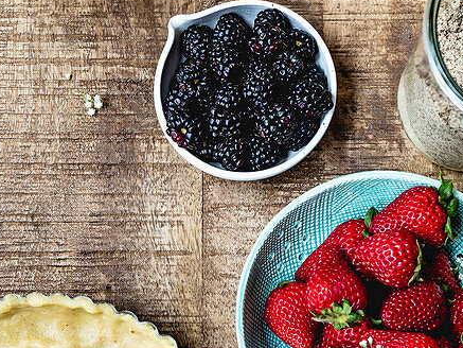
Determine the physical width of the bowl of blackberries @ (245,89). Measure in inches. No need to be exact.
5
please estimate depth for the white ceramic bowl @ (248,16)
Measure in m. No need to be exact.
0.74
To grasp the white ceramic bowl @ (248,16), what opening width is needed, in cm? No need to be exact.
12
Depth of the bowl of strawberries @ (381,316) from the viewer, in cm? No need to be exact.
69
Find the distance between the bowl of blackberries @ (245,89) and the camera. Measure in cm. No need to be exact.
71
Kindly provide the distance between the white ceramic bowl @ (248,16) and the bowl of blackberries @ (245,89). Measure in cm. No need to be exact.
6
